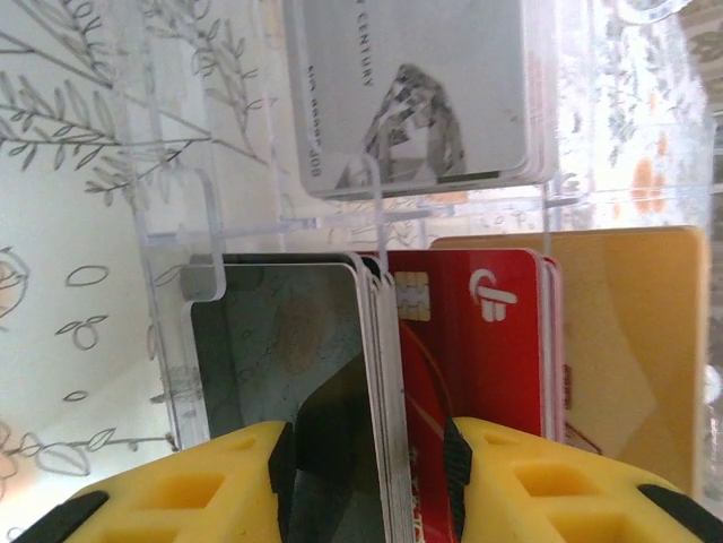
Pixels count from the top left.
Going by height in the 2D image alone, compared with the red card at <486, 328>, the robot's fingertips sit lower.
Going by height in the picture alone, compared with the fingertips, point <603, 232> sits higher.
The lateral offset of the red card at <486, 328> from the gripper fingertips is 0.02m to the right.
